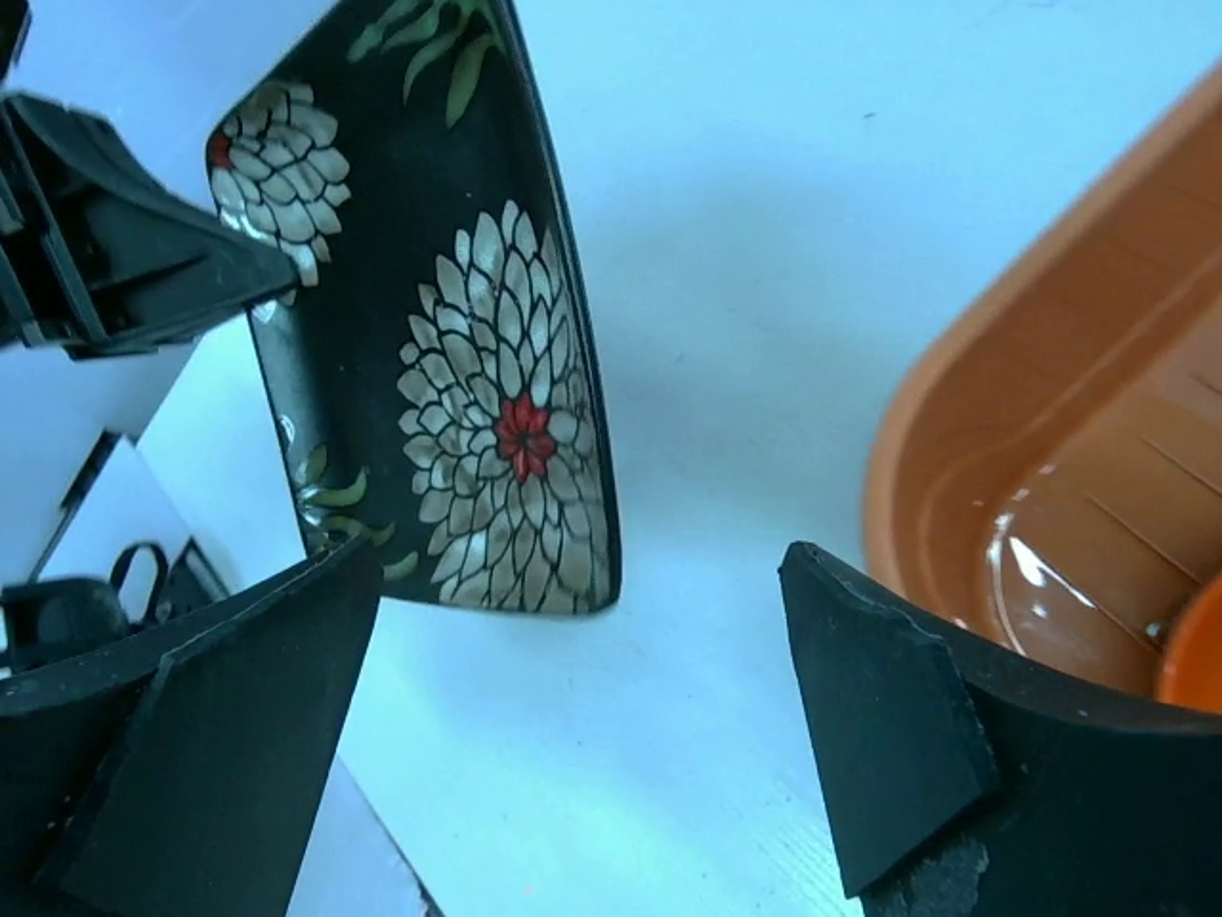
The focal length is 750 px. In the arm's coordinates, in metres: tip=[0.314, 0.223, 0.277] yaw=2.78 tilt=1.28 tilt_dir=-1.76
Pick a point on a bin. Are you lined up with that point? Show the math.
Bin: pixel (1032, 459)
Going straight down, the gripper lands at: (856, 667)
Gap right in the picture ≈ 0.089 m
Gap up in the picture ≈ 0.079 m
Picture right, in the arm's axes = (cos(yaw), sin(yaw)) = (cos(2.78), sin(2.78)) = (-0.935, 0.354)
Picture up, in the arm's axes = (-sin(yaw), cos(yaw)) = (-0.354, -0.935)
Move = gap right · picture right + gap up · picture up = 0.089 · (-0.935, 0.354) + 0.079 · (-0.354, -0.935) = (-0.111, -0.042) m
Target = tip + move = (0.314, 0.223) + (-0.111, -0.042) = (0.203, 0.181) m
Length of the move = √((-0.111)² + (-0.042)²) = 0.119 m
Lined up (within 0.02 m)? 0.119 ≥ 0.02, so no
